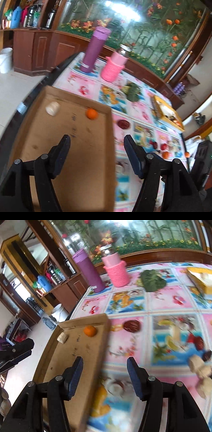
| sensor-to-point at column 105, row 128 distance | 29 centimetres. |
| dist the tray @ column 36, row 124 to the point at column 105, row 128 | 19 centimetres. |
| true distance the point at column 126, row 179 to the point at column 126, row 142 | 20 centimetres. |
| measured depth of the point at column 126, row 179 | 21 centimetres. |
